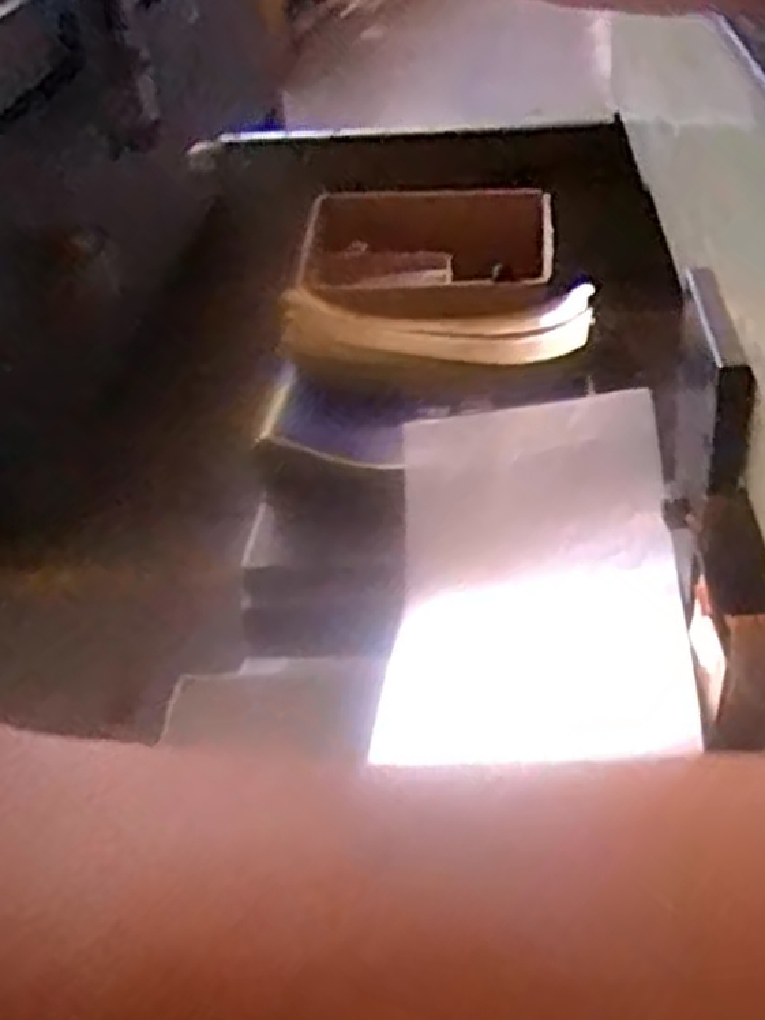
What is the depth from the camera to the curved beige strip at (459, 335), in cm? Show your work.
Edges: (284, 325), (594, 323)
Physical span across the view ≈ 28.8 cm
Span in the image = √((594 - 284)² + (325 - 323)²) = 310 px
Focal length ≈ 1080 px
Depth = focal length · physical span / span in the image = 1080 · 28.8 / 310 = 100.3 cm
